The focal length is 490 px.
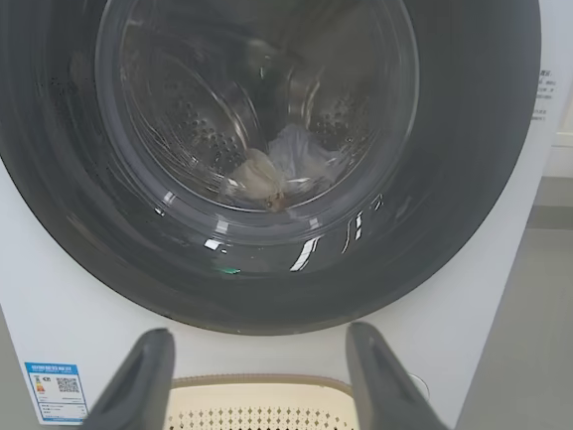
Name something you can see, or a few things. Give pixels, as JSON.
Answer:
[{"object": "clothes", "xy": [284, 165]}]

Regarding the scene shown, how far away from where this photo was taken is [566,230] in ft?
4.37

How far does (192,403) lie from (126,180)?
272 mm

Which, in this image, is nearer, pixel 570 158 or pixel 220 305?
pixel 220 305

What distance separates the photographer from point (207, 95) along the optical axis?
50.4 cm

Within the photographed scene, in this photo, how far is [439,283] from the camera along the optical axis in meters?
0.54

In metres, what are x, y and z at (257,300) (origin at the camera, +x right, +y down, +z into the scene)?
(-0.029, 0.089, 0.492)

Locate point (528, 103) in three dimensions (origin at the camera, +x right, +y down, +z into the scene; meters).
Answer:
(0.201, -0.092, 0.411)

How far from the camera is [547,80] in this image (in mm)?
451

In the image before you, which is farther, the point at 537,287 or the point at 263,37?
the point at 537,287

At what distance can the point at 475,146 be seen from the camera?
1.417ft

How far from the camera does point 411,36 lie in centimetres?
42.4

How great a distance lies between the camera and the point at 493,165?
43.5 centimetres

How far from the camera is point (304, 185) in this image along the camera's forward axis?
569 mm

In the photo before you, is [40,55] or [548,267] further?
[548,267]

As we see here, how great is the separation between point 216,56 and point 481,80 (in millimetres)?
244

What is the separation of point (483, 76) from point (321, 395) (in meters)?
0.38

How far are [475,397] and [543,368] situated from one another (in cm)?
15.8
